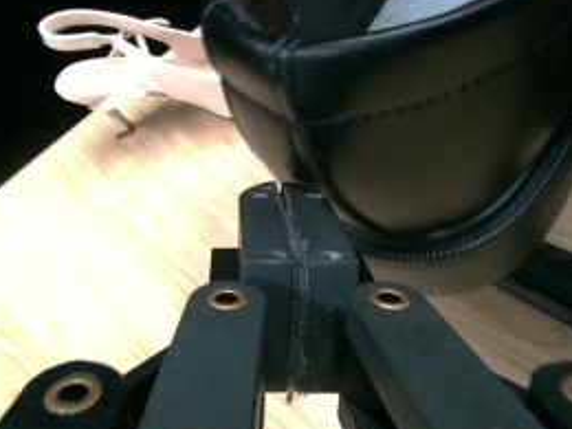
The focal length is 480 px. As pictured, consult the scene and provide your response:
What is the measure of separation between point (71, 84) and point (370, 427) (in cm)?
36.7

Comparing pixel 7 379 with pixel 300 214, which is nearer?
pixel 300 214

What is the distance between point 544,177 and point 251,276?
0.084 m

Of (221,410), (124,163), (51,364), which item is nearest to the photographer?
(221,410)

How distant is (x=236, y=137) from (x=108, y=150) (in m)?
0.125

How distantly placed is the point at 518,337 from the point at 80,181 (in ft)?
1.104

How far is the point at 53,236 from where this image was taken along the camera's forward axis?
362 millimetres

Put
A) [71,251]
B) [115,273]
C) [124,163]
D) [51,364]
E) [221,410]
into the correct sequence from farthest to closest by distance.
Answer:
[124,163]
[71,251]
[115,273]
[51,364]
[221,410]

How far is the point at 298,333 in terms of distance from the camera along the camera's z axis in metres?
0.083

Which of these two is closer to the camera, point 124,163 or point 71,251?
point 71,251

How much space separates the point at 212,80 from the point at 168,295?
16.1 cm

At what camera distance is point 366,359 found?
2.66 inches

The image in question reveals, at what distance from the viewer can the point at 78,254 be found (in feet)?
1.125

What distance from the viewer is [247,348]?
61mm

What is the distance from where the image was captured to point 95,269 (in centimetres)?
32.7

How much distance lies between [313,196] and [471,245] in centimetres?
5.1

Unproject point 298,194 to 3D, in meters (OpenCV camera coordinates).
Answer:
(0.002, -0.004, 0.102)

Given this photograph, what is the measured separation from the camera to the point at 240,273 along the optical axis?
8.2 cm

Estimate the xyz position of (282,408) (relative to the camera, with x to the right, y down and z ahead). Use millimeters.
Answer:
(-2, 94, 236)

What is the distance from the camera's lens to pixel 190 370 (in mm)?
57

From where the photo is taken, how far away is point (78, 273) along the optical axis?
33.1 cm

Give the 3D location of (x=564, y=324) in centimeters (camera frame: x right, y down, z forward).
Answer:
(12.3, 4.9, 22.5)

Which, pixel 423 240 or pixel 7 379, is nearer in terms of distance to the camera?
pixel 423 240
